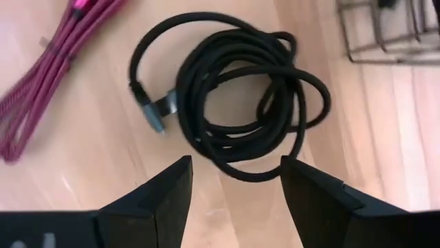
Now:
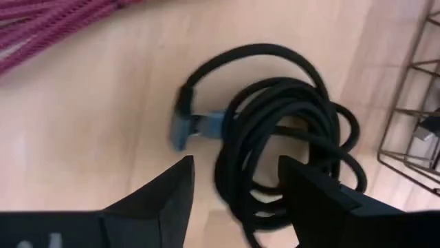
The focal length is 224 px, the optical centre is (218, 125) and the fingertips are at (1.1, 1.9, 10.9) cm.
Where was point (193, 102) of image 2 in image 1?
[146, 92]
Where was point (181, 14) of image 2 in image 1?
[116, 41]
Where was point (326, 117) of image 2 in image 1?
[262, 47]
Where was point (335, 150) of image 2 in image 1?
[285, 71]
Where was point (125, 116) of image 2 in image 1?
[117, 130]
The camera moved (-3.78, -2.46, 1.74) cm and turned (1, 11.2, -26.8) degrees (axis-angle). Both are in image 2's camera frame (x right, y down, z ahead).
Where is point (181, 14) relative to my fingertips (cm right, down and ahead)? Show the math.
Same point in image 1: (116, 41)
Lens distortion: small
Without the rotation = (116, 41) rotated by (-1, -11.2, 26.8) degrees = (115, -13)
Parallax in x = 115 - 181 = -66 px
Pixels from centre = 115 - 218 = -103 px
Depth = (focal length * move right - pixels from centre * move ahead) / parallax = (224 * (-3.78) - (-103) * 1.74) / (-66) = (-846.72 - (-179.22)) / (-66) = -667.5 / (-66) = 10.1 cm
Right of the camera = (x - centre x) * depth / focal length = (181 - 218) * 10.1 / 224 = -1.7 cm
Down from the camera = (y - centre y) * depth / focal length = (14 - 125) * 10.1 / 224 = -5.0 cm
From the fingertips = (right, down, depth) - fingertips = (-1.7, -5.0, 10.1) - (1.1, 1.9, 10.9) = (-2.8, -6.9, -0.8) cm
Between the fingers? no
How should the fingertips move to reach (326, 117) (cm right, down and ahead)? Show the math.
Same point in image 1: (262, 47)
Lens distortion: small
Without the rotation = (262, 47) rotated by (-1, -11.2, 26.8) degrees = (247, 71)
Parallax in x = 247 - 326 = -79 px
Pixels from centre = 247 - 218 = 29 px
Depth = (focal length * move right - pixels from centre * move ahead) / parallax = (224 * (-3.78) - 29 * 1.74) / (-79) = (-846.72 - 50.46) / (-79) = -897.18 / (-79) = 11.4 cm
Right of the camera = (x - centre x) * depth / focal length = (326 - 218) * 11.4 / 224 = 5.5 cm
Down from the camera = (y - centre y) * depth / focal length = (117 - 125) * 11.4 / 224 = -0.4 cm
From the fingertips = (right, down, depth) - fingertips = (5.5, -0.4, 11.4) - (1.1, 1.9, 10.9) = (4.4, -2.3, 0.5) cm
Between the fingers? no
